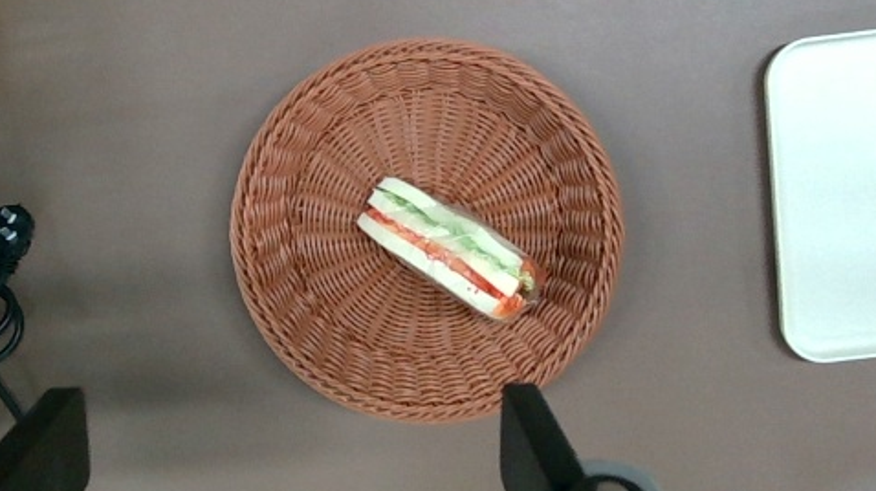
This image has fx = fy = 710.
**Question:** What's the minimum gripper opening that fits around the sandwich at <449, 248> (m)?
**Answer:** 0.052 m

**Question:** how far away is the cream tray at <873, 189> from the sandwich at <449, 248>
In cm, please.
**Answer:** 36.0 cm

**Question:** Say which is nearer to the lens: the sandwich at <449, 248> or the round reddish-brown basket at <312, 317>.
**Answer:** The sandwich

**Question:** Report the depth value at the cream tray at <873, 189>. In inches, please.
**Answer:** 22.4 in

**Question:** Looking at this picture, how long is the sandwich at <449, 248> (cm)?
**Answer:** 14.1 cm

